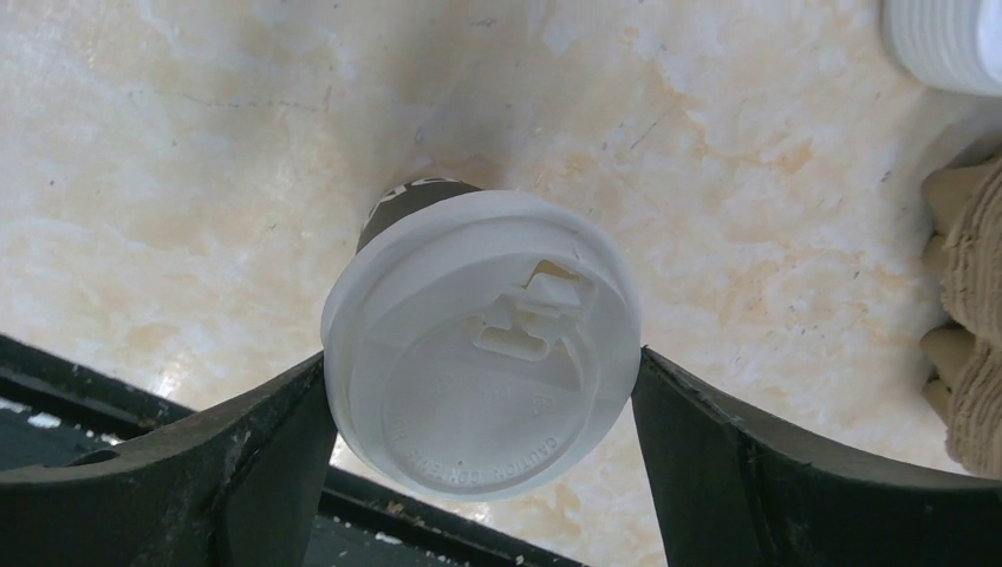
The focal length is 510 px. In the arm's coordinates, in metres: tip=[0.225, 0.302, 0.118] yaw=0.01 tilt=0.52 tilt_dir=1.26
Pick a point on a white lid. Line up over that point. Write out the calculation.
White lid: at (481, 325)
Where the gripper would land: (487, 357)
Gap right in the picture ≈ -0.005 m
Gap up in the picture ≈ 0.022 m
Picture right, in the arm's axes = (cos(yaw), sin(yaw)) = (cos(0.01), sin(0.01)) = (1.000, 0.010)
Picture up, in the arm's axes = (-sin(yaw), cos(yaw)) = (-0.010, 1.000)
Move = gap right × picture right + gap up × picture up = -0.005 × (1.000, 0.010) + 0.022 × (-0.010, 1.000) = (-0.005, 0.022) m
Target = tip + move = (0.225, 0.302) + (-0.005, 0.022) = (0.220, 0.324) m
Distance to move = √((-0.005)² + 0.022²) = 0.023 m
Lined up before moving (within 0.02 m)? 0.023 ≥ 0.02, so no
